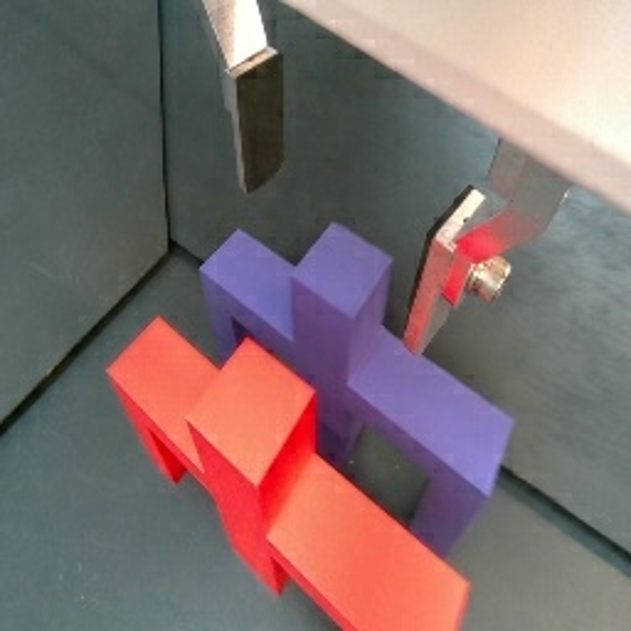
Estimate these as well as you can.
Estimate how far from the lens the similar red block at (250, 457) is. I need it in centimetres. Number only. 11.7
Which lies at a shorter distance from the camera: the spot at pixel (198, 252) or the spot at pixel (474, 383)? spot at pixel (474, 383)
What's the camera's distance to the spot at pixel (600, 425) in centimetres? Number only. 19.6
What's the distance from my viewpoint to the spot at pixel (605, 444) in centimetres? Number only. 19.5
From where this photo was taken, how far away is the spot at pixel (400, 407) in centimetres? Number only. 16.4
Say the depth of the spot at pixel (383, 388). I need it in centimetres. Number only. 16.8
